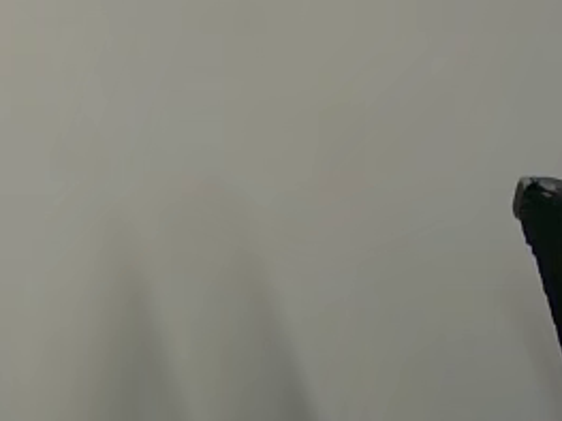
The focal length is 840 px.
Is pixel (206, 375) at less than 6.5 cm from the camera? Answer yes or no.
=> No
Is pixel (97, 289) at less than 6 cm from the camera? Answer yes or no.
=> No
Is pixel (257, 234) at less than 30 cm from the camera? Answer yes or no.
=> Yes
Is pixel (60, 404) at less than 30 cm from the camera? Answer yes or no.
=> Yes
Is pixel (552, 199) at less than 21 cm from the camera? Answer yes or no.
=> Yes
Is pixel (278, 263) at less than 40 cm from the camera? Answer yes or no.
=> Yes
